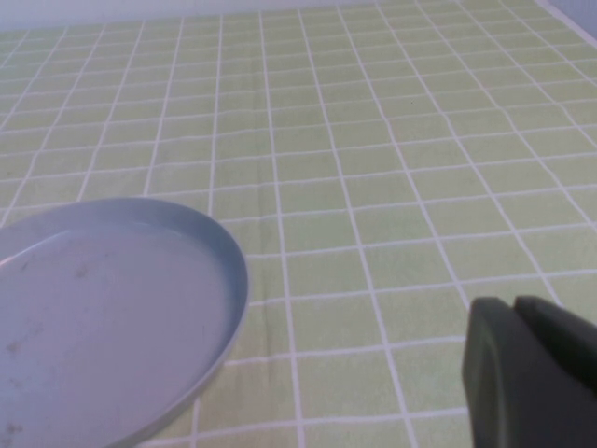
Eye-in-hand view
the grey-blue plate seen at (113, 318) z distance from camera (inches): 12.9
the spot at (259, 432) depth value (inches): 10.6
the spot at (477, 105) camera depth (inches): 19.9
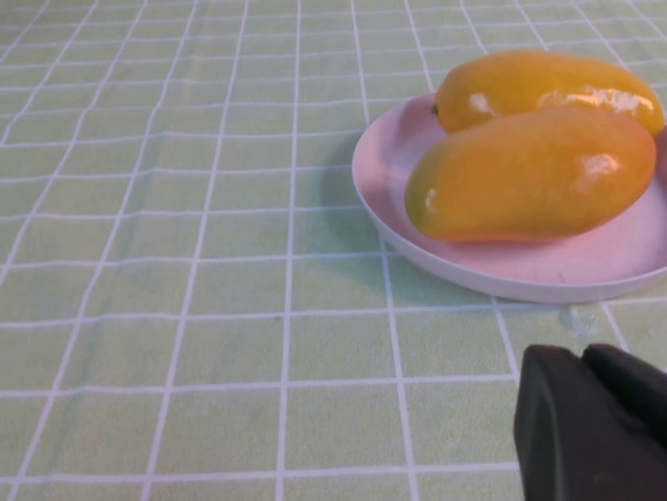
the spot at (470, 40) z distance from camera (inches): 19.4
the spot at (450, 397) depth value (inches): 9.9
the spot at (273, 78) camera depth (inches): 18.2
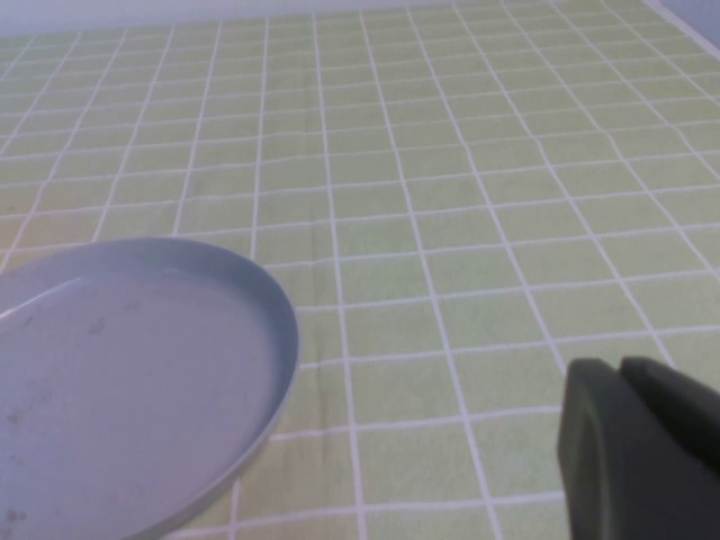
the grey-blue plate seen at (135, 370) z distance from camera (inches): 13.2
the spot at (581, 368) depth value (inches): 4.4
the spot at (615, 200) camera depth (inches): 16.9
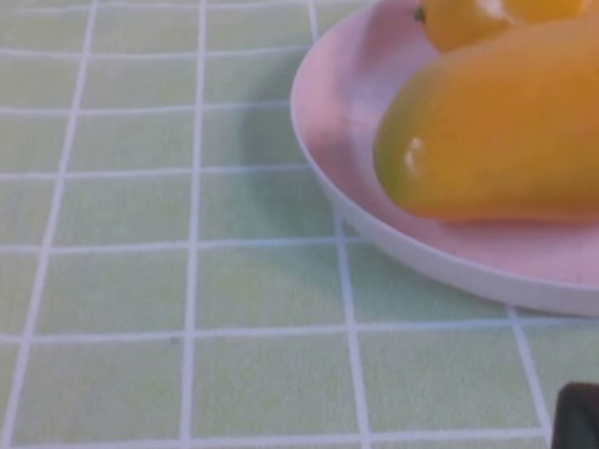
the spot at (552, 170) z distance from camera (inches): 11.1
the pink plate seen at (342, 122) depth value (inches): 14.1
the spot at (121, 59) camera depth (inches): 15.8
